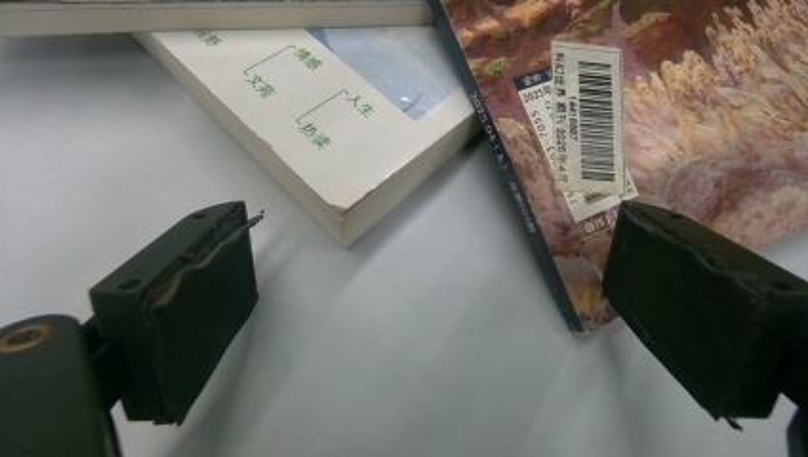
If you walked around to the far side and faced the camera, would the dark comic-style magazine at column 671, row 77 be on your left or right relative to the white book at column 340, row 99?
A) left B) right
A

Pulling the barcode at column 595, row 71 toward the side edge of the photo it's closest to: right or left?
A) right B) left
A

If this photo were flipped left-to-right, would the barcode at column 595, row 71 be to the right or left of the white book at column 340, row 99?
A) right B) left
B

